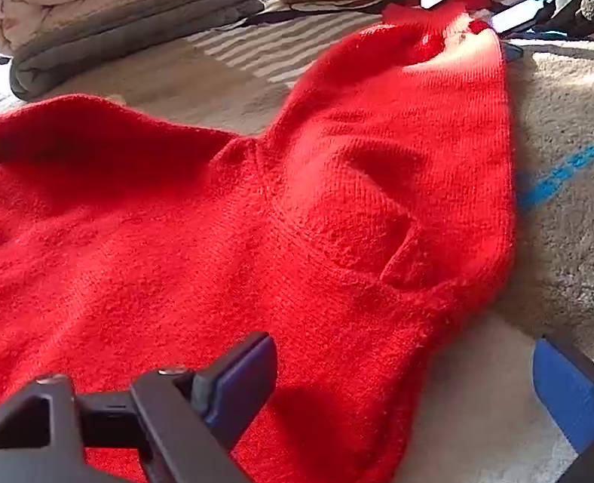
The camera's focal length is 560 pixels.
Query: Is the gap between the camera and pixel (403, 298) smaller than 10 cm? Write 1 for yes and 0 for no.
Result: 0
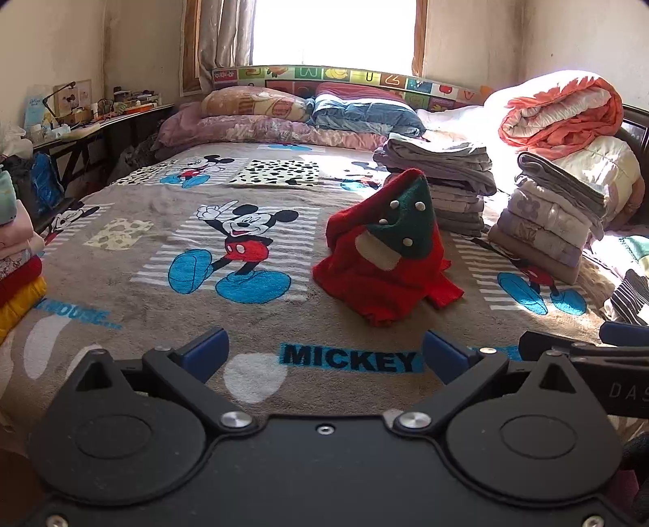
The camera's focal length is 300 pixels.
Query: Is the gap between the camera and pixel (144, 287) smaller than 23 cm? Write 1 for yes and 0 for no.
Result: 0
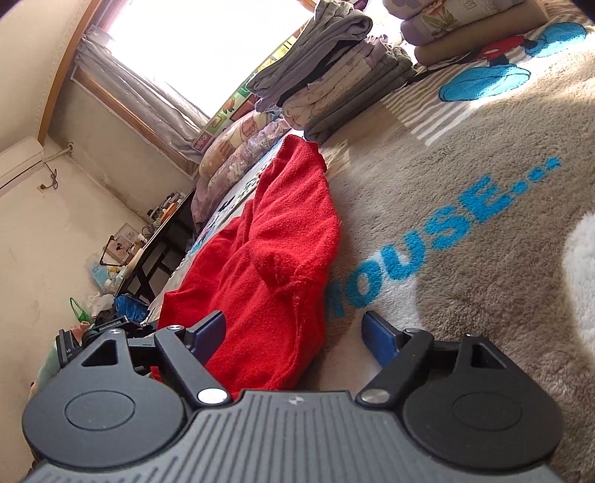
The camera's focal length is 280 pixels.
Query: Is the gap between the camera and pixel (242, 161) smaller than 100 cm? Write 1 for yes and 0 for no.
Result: 0
